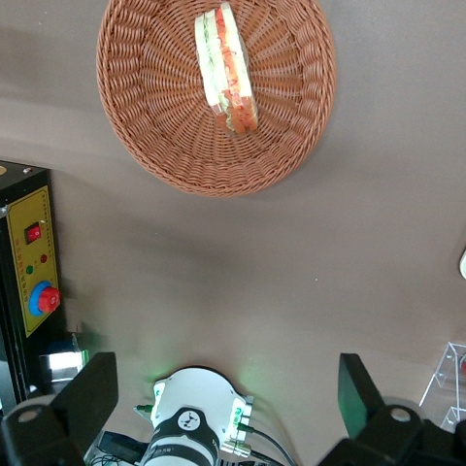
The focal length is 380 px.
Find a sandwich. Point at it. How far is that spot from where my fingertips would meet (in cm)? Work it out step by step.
Where the fingertips would meet: at (230, 358), depth ≈ 16.3 cm
Sandwich: at (225, 69), depth ≈ 40.3 cm
Forward = object depth − fingertip depth = 40.3 − 16.3 = 24.0 cm
Right of the fingertips ≈ -2.4 cm
Down from the fingertips ≈ -23.4 cm
Total distance = √(forward² + right² + down²) = √(24.0² + (-2.4)² + (-23.4)²) = 33.6 cm
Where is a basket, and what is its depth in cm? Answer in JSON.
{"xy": [149, 116], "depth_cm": 52.5}
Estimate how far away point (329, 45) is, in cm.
42.8
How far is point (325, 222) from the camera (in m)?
0.578
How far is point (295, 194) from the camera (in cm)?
56.4
